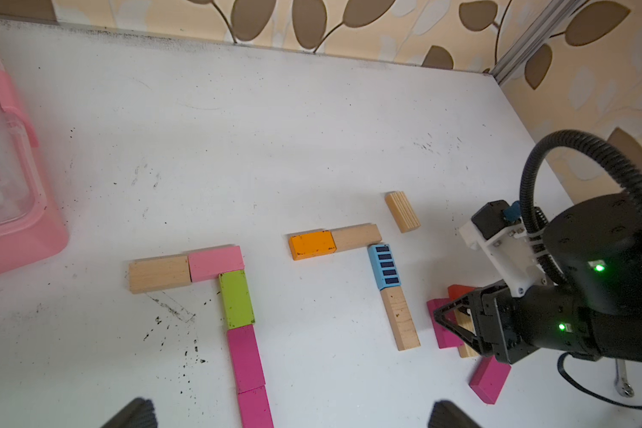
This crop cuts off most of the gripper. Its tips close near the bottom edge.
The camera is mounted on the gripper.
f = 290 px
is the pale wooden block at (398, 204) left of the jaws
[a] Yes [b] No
[b]
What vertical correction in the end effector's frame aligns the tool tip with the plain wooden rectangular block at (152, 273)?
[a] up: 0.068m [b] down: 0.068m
[b]
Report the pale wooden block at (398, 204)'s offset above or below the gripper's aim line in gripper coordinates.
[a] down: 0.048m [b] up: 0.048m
[a]
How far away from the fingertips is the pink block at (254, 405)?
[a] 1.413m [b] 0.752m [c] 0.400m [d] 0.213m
[d]
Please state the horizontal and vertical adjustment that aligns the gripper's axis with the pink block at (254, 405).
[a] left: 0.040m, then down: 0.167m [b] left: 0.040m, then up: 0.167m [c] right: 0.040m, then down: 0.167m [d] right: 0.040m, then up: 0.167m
[a]
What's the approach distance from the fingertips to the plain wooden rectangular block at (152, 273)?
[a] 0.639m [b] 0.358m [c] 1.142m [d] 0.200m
[d]
